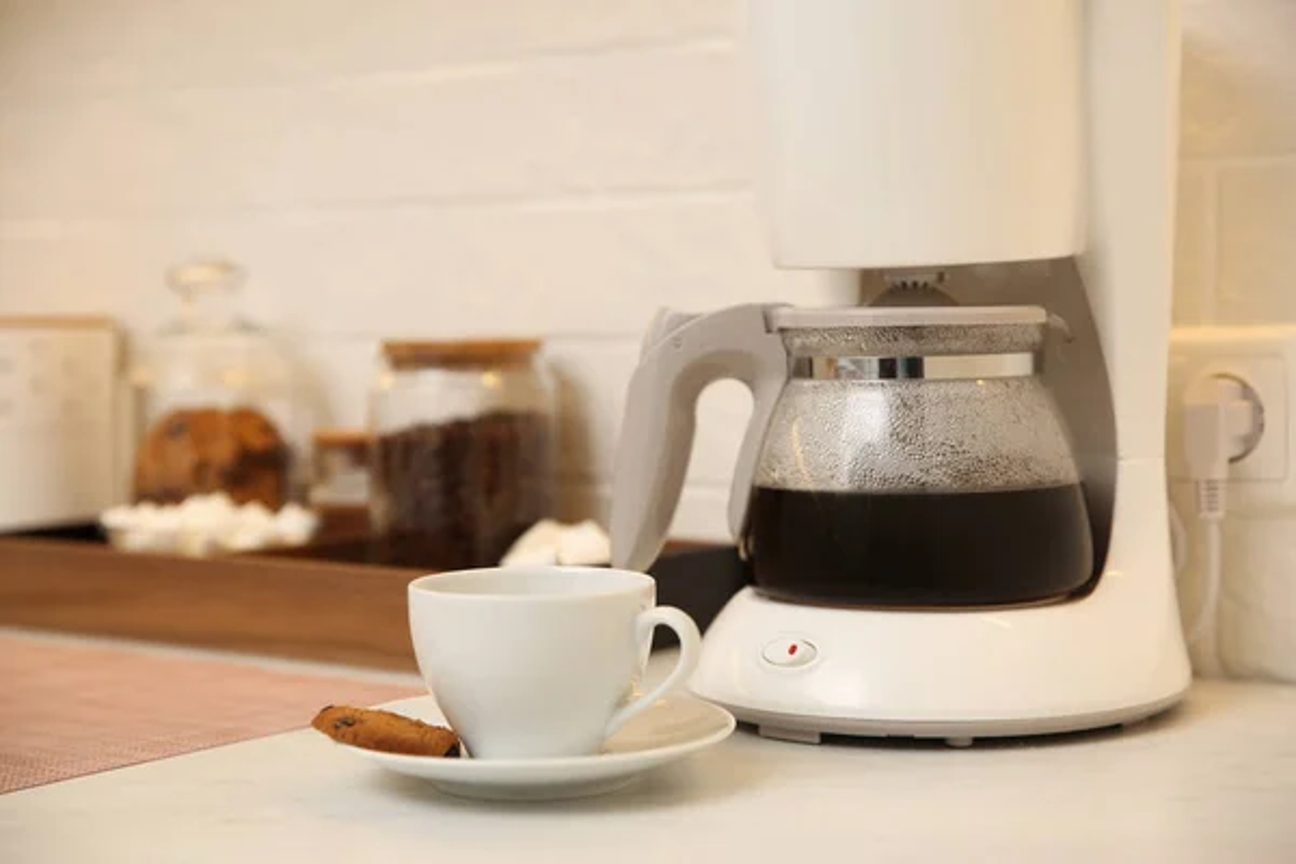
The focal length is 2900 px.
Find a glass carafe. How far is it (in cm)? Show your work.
Position in the image: (914, 463)
Opposite edges: (763, 441), (1083, 497)
Apparent size = √((1083 - 763)² + (497 - 441)²) = 325 px
Physical size ≈ 14.0 cm
Depth = focal length · physical size / apparent size = 2900 · 14.0 / 325 = 124.9 cm
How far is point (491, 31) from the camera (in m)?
1.712
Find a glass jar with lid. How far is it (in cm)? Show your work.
Position in the image: (214, 398)
Opposite edges: (204, 262), (221, 491)
Apparent size = √((221 - 204)² + (491 - 262)²) = 230 px
Physical size ≈ 14.2 cm
Depth = focal length · physical size / apparent size = 2900 · 14.2 / 230 = 179.0 cm
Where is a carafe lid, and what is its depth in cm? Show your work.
Position in the image: (910, 331)
Opposite edges: (770, 327), (1044, 329)
Apparent size = √((1044 - 770)² + (329 - 327)²) = 274 px
Physical size ≈ 11.9 cm
Depth = focal length · physical size / apparent size = 2900 · 11.9 / 274 = 125.9 cm
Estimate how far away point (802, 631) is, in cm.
124.2
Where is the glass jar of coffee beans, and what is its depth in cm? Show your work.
Position in the image: (459, 450)
Opposite edges: (437, 569), (480, 340)
Apparent size = √((480 - 437)² + (569 - 340)²) = 233 px
Physical size ≈ 13.1 cm
Depth = focal length · physical size / apparent size = 2900 · 13.1 / 233 = 163.0 cm
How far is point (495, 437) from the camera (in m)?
1.624
